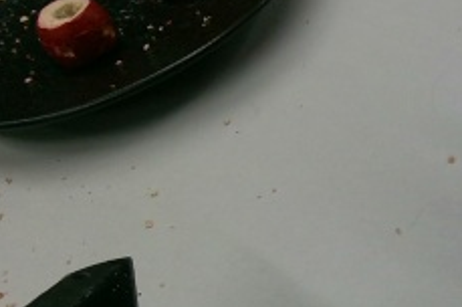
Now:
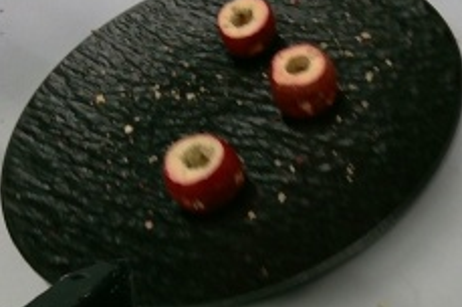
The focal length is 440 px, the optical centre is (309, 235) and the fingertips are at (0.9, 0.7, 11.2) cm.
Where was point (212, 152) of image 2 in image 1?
[80, 6]
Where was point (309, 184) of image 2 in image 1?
[172, 37]
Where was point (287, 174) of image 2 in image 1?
[155, 32]
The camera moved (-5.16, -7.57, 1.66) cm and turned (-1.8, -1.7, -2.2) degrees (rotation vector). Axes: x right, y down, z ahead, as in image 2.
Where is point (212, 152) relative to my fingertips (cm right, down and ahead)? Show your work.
Same point in image 1: (80, 6)
Lens distortion: small
With the camera's turn undone = (80, 6) rotated by (1.8, 1.7, 2.2) degrees = (102, -17)
Parallax in y = -17 − 152 = -169 px
Pixels from centre = -17 − 235 = -252 px
Depth = (focal length × move down − pixels from centre × move ahead) ÷ parallax = (440 × (-7.57) − (-252) × 1.66) ÷ (-169) = (-3330.8 − (-418.32)) ÷ (-169) = -2912.48 ÷ (-169) = 17.2 cm
Right of the camera = (x − centre x) × depth ÷ focal length = (212 − 309) × 17.2 ÷ 440 = -3.8 cm
Down from the camera = (y − centre y) × depth ÷ focal length = (152 − 235) × 17.2 ÷ 440 = -3.2 cm
From the fingertips = (right, down, depth) − fingertips = (-3.8, -3.2, 17.2) − (0.9, 0.7, 11.2) = (-4.7, -3.9, 6.0) cm
Between the fingers? no
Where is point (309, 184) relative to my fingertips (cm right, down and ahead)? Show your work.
Same point in image 1: (172, 37)
Lens distortion: small
With the camera's turn undone = (172, 37) rotated by (1.8, 1.7, 2.2) degrees = (192, 17)
Parallax in y = 17 − 184 = -167 px
Pixels from centre = 17 − 235 = -218 px
Depth = (focal length × move down − pixels from centre × move ahead) ÷ parallax = (440 × (-7.57) − (-218) × 1.66) ÷ (-167) = (-3330.8 − (-361.88)) ÷ (-167) = -2968.92 ÷ (-167) = 17.8 cm
Right of the camera = (x − centre x) × depth ÷ focal length = (309 − 309) × 17.8 ÷ 440 = 0.0 cm
Down from the camera = (y − centre y) × depth ÷ focal length = (184 − 235) × 17.8 ÷ 440 = -2.1 cm
From the fingertips = (right, down, depth) − fingertips = (0.0, -2.1, 17.8) − (0.9, 0.7, 11.2) = (-0.9, -2.8, 6.6) cm
Between the fingers? no
